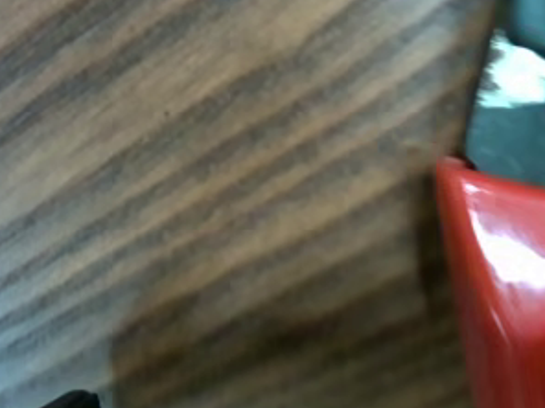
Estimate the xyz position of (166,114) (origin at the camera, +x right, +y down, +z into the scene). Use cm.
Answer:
(-1.5, -1.3, 8.9)

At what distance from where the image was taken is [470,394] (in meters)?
0.102

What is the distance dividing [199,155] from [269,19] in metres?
0.022

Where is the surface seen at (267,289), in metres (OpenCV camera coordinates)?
(0.000, 0.014, 0.097)

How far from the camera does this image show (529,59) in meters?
0.074

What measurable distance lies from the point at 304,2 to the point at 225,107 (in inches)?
0.73

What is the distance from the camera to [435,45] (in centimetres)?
8.3

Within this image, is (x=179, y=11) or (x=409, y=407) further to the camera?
(x=409, y=407)

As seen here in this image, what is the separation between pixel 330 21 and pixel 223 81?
0.017 meters

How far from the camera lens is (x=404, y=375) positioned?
4.00 inches

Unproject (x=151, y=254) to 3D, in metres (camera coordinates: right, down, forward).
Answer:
(-0.018, 0.008, 0.096)

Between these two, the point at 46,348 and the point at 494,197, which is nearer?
the point at 494,197

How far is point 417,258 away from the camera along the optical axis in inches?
3.70

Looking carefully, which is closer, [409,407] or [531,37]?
[531,37]

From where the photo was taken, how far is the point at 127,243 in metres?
0.096

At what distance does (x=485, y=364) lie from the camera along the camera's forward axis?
87 mm

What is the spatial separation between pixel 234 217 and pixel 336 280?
1.9 centimetres

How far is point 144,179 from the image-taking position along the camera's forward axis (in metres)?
0.092

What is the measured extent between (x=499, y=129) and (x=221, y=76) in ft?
0.129

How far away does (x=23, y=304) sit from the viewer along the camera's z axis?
10.1 centimetres

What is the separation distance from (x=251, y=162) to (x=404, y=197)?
24 millimetres
